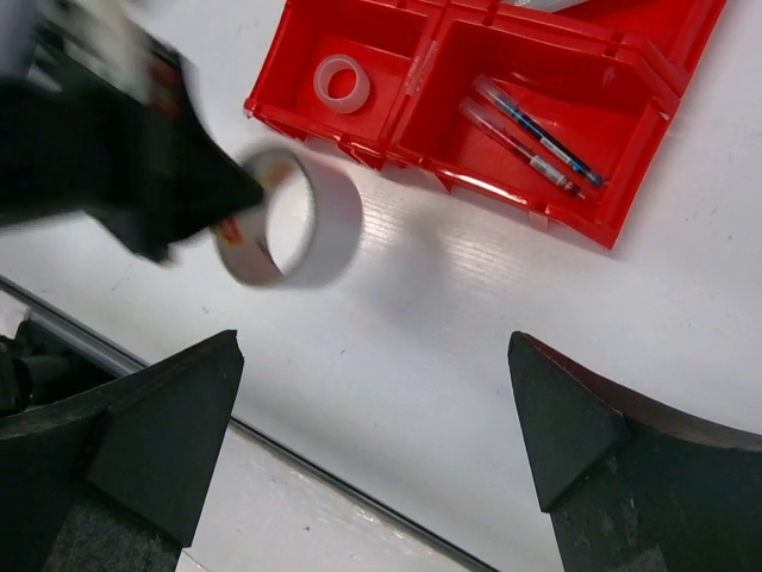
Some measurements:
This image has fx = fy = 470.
[request] How big is the sideways gap from the hand to the blue pen, and which way, in centimeters? Round it. Positive means right.
[reply] 9
[request] Along the approach axis, how far is the blue pen ahead of the jaws, in centimeters? Round it.
[reply] 30
